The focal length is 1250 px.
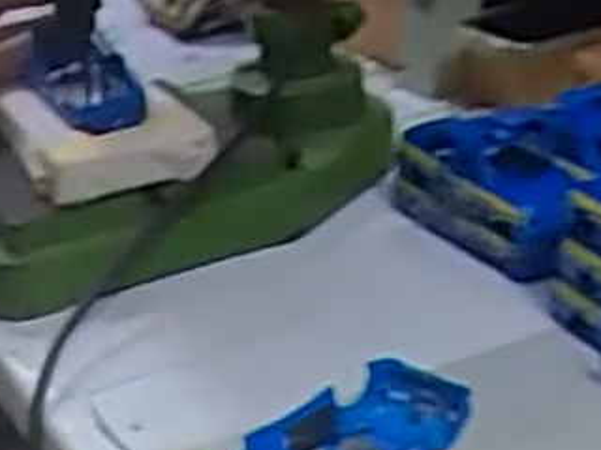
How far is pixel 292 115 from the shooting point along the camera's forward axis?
0.824 meters

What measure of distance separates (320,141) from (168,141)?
12.4cm

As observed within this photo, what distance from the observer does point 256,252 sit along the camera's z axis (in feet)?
2.501

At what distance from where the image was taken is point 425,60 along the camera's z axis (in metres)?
1.032

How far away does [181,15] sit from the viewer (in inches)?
47.64

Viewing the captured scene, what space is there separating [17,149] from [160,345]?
17.6 cm

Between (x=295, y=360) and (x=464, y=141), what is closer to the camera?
(x=295, y=360)

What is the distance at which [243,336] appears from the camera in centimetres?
64.9

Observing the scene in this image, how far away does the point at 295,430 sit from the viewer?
0.531 m

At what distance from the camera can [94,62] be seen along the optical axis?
0.825 meters

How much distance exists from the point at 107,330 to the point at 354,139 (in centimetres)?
25.7

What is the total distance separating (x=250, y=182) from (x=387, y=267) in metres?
0.097

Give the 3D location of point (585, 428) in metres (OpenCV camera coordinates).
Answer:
(0.126, 0.092, 0.583)

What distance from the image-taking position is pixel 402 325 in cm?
67.4

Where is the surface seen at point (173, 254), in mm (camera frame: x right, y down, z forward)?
(-74, 17, 729)

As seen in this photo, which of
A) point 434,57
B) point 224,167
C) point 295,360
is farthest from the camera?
point 434,57

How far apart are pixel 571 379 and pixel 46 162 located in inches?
11.86

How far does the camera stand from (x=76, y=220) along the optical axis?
704 mm

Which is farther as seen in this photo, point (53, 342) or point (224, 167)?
point (224, 167)

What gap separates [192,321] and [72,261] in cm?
7.9

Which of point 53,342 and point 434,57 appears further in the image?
point 434,57

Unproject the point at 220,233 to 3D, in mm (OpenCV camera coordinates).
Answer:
(-48, 5, 748)

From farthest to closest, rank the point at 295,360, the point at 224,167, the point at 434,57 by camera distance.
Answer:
1. the point at 434,57
2. the point at 224,167
3. the point at 295,360
